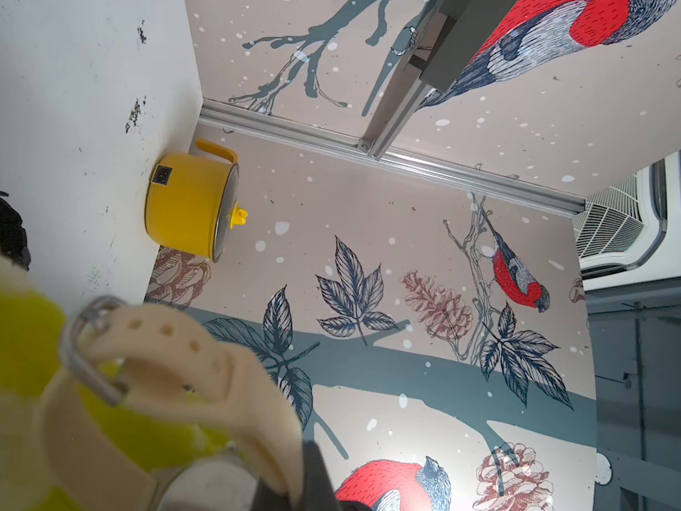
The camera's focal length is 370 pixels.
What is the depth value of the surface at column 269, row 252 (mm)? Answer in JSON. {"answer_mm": 807}
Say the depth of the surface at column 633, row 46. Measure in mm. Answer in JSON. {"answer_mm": 611}
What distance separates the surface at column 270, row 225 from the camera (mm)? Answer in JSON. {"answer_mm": 823}
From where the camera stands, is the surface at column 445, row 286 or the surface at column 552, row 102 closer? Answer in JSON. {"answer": "surface at column 552, row 102"}
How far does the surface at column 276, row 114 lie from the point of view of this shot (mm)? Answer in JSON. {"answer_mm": 858}
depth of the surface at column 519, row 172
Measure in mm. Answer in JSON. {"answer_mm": 958}
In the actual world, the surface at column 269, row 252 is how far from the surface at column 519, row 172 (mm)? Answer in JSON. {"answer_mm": 627}
